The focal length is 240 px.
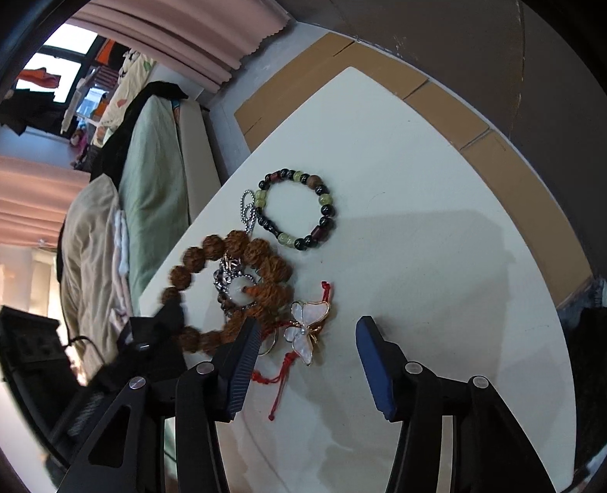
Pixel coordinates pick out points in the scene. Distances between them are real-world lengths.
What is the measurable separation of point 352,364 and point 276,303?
0.058m

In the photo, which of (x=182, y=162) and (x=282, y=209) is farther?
(x=182, y=162)

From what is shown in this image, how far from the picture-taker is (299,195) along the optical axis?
0.534ft

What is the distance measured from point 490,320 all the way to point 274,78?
125.5 cm

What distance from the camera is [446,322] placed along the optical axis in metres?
0.097

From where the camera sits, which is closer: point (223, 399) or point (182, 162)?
point (223, 399)

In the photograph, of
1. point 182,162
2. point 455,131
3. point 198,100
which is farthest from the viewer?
point 198,100

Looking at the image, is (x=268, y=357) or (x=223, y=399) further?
(x=268, y=357)

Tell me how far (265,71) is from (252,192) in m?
1.243

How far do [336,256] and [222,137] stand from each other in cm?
120.0

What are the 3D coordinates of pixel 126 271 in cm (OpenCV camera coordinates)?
(-37.8, 4.6, 40.4)

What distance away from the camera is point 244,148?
37.82 inches

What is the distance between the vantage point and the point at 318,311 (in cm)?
13.7

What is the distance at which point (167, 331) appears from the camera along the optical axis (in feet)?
0.408

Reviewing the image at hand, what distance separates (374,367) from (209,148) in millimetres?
1077

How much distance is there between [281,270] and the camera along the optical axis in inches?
5.79

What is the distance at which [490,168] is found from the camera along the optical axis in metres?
0.420

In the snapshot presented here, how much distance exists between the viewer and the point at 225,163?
3.348ft

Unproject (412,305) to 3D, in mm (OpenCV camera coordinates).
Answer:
(55, 29, 109)

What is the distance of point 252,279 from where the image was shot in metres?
0.154

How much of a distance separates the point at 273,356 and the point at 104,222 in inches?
25.00

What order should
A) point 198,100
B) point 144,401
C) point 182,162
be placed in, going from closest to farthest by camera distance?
point 144,401 < point 182,162 < point 198,100

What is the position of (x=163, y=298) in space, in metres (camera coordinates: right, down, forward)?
(-0.097, 0.034, 0.143)
